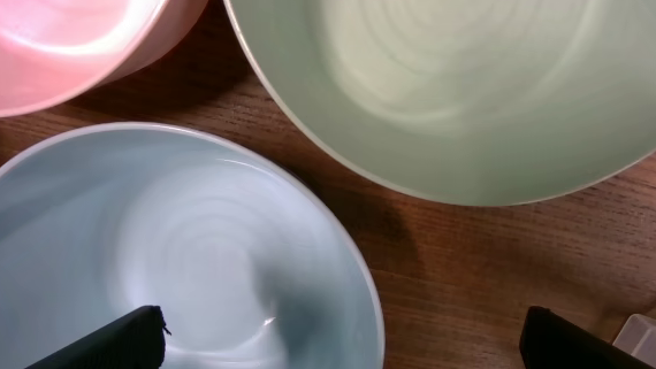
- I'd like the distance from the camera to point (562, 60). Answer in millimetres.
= 118
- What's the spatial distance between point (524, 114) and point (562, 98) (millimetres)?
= 12
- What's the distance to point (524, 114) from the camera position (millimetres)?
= 120
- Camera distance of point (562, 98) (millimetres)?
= 112
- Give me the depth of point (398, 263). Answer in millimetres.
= 143
